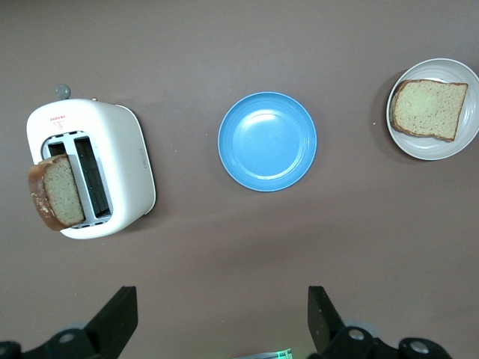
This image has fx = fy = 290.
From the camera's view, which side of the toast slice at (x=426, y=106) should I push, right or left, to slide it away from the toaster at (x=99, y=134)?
Left.
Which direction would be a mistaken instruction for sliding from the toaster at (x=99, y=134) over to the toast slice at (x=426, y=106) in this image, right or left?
Left.
